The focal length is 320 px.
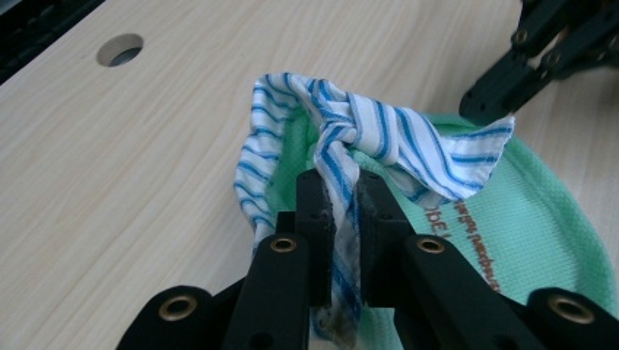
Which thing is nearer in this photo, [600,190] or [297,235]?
[297,235]

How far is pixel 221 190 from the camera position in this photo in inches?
8.92

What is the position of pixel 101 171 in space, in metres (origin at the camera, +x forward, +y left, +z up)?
(0.247, 0.162, 0.002)

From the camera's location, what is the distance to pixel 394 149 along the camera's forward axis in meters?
0.103

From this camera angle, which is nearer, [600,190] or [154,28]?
[600,190]

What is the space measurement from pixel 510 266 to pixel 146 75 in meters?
0.327

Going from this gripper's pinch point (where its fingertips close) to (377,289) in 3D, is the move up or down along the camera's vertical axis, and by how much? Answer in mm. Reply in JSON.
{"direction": "down", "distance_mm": 22}

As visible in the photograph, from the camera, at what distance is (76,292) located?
0.202 metres

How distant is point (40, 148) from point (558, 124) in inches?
16.09

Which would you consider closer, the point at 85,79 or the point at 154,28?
the point at 85,79

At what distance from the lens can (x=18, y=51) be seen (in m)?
1.435

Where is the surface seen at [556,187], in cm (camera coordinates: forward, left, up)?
(20.0, -15.9, -0.8)

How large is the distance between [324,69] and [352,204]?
20.7cm

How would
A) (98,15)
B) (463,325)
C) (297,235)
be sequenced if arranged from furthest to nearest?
1. (98,15)
2. (297,235)
3. (463,325)

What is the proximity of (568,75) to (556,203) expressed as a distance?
0.083 meters

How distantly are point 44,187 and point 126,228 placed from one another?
0.088 meters

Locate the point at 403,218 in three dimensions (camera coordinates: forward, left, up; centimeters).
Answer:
(7.8, -2.4, -1.1)

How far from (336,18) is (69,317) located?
1.044 ft

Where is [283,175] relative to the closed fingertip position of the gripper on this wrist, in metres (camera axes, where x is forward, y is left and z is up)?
(0.030, 0.022, 0.006)

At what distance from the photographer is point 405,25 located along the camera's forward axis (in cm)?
29.1

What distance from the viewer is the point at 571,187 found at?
201mm

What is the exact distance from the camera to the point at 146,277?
202 mm

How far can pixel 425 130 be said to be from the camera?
110 millimetres

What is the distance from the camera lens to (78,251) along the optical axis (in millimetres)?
216

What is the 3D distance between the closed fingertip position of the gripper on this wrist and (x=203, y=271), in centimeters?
12.9

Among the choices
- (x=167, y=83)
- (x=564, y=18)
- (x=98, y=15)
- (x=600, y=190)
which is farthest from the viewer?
(x=98, y=15)

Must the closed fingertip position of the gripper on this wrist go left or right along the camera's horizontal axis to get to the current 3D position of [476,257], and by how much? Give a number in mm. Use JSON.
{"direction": "right", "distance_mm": 89}
